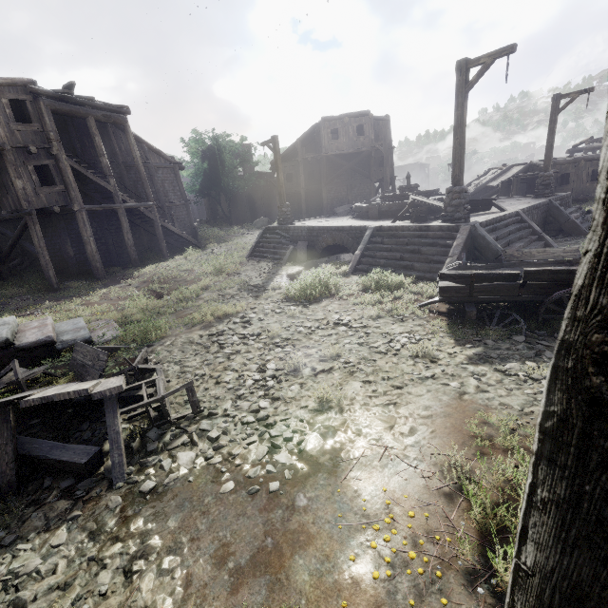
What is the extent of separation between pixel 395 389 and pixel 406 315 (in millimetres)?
3017

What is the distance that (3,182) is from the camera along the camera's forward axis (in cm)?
1459

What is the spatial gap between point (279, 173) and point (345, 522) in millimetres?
17099

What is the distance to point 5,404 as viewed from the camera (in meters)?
3.72

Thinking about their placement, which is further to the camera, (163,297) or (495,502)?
(163,297)

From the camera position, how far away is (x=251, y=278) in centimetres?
1287

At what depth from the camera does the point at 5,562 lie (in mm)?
2971

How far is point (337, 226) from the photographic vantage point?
13703mm

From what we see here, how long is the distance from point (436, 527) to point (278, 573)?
148 centimetres

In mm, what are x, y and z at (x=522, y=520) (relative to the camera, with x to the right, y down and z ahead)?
(639, 634, 892)

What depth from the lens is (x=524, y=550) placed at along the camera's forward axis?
0.90 metres

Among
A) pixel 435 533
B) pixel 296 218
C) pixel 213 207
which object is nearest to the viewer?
pixel 435 533

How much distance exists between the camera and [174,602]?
2512mm

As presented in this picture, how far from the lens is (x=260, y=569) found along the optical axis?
2.67m

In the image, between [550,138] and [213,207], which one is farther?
[213,207]

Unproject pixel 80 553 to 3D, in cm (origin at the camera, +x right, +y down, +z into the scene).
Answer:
(-219, 244, 297)

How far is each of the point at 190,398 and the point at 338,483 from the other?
8.48 feet

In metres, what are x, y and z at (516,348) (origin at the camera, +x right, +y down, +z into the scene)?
(3.82, 0.79, 5.47)

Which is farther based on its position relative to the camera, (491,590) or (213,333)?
(213,333)

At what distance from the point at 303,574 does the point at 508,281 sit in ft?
20.5

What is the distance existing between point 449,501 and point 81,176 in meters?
23.7

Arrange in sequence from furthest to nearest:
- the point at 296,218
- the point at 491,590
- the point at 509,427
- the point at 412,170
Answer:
the point at 412,170 → the point at 296,218 → the point at 509,427 → the point at 491,590

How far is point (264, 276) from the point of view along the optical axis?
1295 cm
